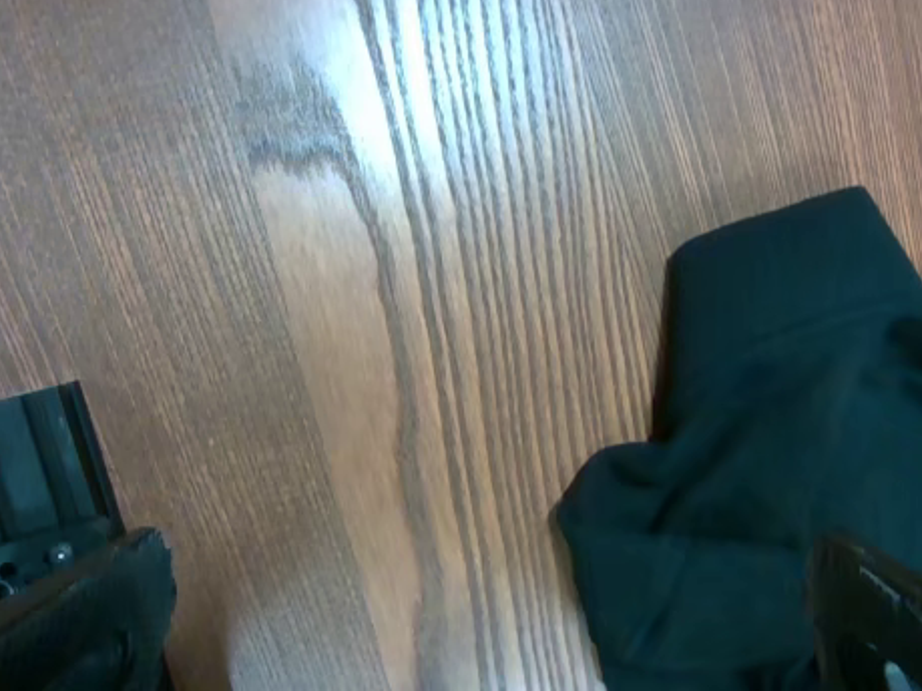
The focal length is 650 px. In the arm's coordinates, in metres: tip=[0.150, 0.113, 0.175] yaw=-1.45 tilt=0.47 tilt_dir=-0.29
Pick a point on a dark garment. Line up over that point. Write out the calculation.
Dark garment: pixel (896, 426)
Spot straight below the gripper: (401, 397)
Gap right in the image: about 0.250 m
Gap up in the image: about -0.018 m
Image right, in the arm's axes = (cos(yaw), sin(yaw)) = (cos(-1.45), sin(-1.45)) = (0.121, -0.993)
Image up, in the arm's axes = (-sin(yaw), cos(yaw)) = (0.993, 0.121)
Move = gap right * image right + gap up * image up = 0.250 * (0.121, -0.993) + (-0.018) * (0.993, 0.121) = (0.012, -0.250) m
Target = tip + move = (0.150, 0.113) + (0.012, -0.250) = (0.162, -0.137) m
Distance to move = sqrt(0.012^2 + (-0.250)^2) = 0.250 m
Lined up already (within 0.02 m)? 0.250 >= 0.02, so no
